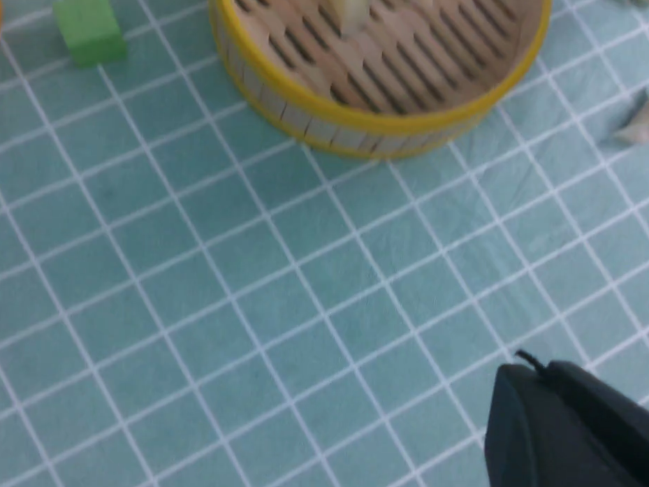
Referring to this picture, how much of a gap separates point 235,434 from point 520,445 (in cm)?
32.6

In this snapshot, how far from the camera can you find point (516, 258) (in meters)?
0.457

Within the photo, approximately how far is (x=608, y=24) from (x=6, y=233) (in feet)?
1.556

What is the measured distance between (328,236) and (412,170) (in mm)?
80

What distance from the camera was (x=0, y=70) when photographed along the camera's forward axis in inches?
16.43

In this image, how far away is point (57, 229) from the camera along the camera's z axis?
0.403 metres

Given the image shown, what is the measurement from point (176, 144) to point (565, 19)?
32.0 centimetres

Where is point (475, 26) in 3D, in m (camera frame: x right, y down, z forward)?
(0.106, -0.153, 0.455)

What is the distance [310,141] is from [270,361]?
15.2cm

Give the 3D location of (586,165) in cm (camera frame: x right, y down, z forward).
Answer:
(19.4, -5.8, 48.4)

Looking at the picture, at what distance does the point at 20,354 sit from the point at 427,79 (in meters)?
0.323

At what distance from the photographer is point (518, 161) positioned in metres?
0.475

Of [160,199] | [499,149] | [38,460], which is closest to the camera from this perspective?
[38,460]

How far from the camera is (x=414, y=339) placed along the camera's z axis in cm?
43.1

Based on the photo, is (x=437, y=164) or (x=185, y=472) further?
(x=437, y=164)

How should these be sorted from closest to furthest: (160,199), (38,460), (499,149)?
(38,460) < (160,199) < (499,149)

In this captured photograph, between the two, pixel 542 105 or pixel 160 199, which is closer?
pixel 160 199

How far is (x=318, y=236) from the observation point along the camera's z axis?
43.4cm

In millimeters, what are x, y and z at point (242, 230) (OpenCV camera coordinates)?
(-56, -9, 426)

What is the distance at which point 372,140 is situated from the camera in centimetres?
40.5

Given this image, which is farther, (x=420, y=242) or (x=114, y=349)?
(x=420, y=242)

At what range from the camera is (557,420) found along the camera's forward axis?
0.092 m

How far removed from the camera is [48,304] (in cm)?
39.2
